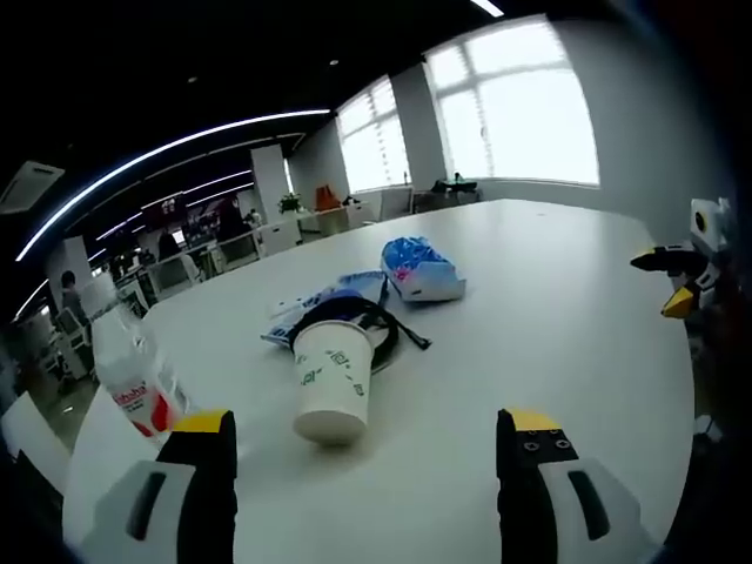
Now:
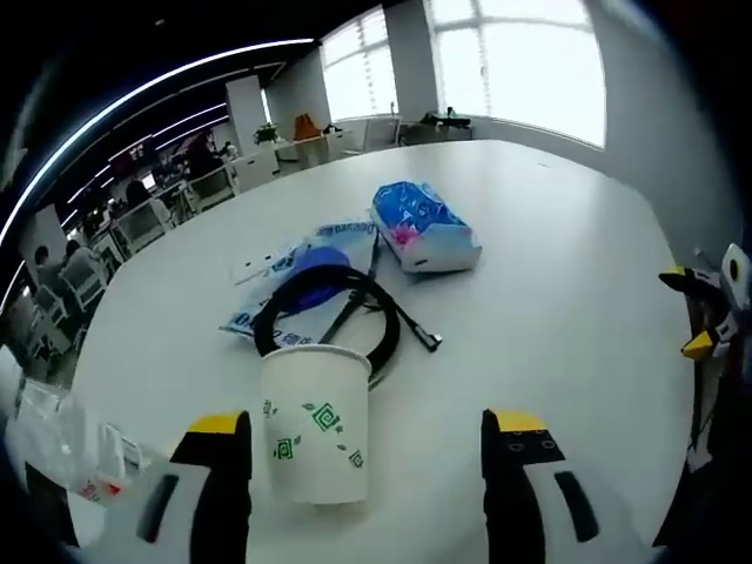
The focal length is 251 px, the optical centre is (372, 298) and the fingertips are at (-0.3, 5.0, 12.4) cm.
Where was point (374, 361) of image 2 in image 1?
[377, 353]
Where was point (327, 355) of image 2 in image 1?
[343, 328]
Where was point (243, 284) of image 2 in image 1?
[278, 317]
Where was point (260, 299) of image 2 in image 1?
[292, 322]
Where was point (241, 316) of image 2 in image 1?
[278, 331]
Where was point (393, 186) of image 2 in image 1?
[396, 240]
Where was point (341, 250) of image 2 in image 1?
[357, 291]
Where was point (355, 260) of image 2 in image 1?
[367, 295]
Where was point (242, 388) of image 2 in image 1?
[272, 380]
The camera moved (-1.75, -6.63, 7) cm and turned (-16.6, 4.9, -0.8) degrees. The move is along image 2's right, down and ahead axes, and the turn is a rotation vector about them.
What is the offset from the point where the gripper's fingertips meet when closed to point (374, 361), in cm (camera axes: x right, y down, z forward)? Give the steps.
Match in image 1: (377, 353)
Lens distortion: small
Without the rotation = (377, 353) rotated by (16.6, -4.9, 0.8) degrees = (355, 279)
Shift in y = 279 - 361 = -82 px
Pixels from centre = 279 - 298 = -19 px
Depth = (focal length * move down - pixels from centre * move ahead) / shift = (251 * (-6.63) - (-19) * 7) / (-82) = (-1664.13 - (-133)) / (-82) = -1531.13 / (-82) = 18.7 cm
Right of the camera = (x - centre x) * depth / focal length = (374 - 372) * 18.7 / 251 = 0.1 cm
Down from the camera = (y - centre y) * depth / focal length = (361 - 298) * 18.7 / 251 = 4.7 cm
Offset = (right, down, depth) - fingertips = (0.1, 4.7, 18.7) - (-0.3, 5.0, 12.4) = (0.4, -0.3, 6.3) cm
Is that point where the fingertips would close? no
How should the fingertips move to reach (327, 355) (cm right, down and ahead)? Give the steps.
Match in image 1: (343, 328)
Lens distortion: small
Without the rotation = (343, 328) rotated by (16.6, -4.9, 0.8) degrees = (321, 254)
Shift in y = 254 - 355 = -101 px
Pixels from centre = 254 - 298 = -44 px
Depth = (focal length * move down - pixels from centre * move ahead) / shift = (251 * (-6.63) - (-44) * 7) / (-101) = (-1664.13 - (-308)) / (-101) = -1356.13 / (-101) = 13.4 cm
Right of the camera = (x - centre x) * depth / focal length = (327 - 372) * 13.4 / 251 = -2.4 cm
Down from the camera = (y - centre y) * depth / focal length = (355 - 298) * 13.4 / 251 = 3.0 cm
Offset = (right, down, depth) - fingertips = (-2.4, 3.0, 13.4) - (-0.3, 5.0, 12.4) = (-2.1, -2.0, 1.0) cm
Is that point where the fingertips would close? no
